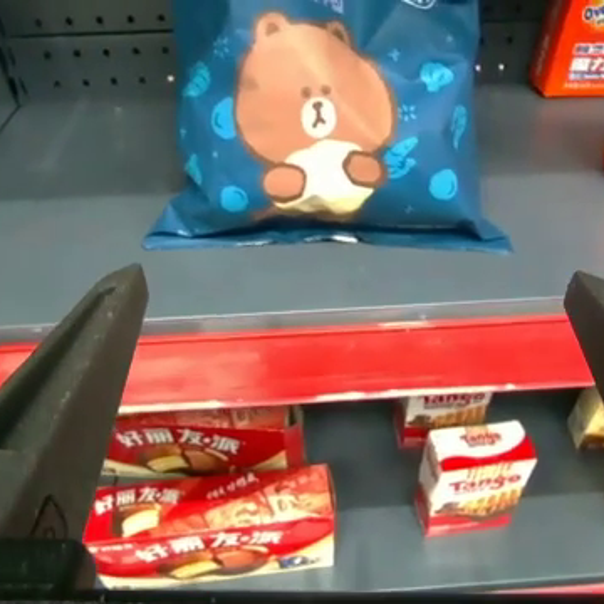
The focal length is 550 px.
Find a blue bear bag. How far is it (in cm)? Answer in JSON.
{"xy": [329, 141], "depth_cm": 27.0}
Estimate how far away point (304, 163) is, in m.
0.274
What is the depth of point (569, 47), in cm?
43.2
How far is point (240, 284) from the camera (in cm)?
29.0
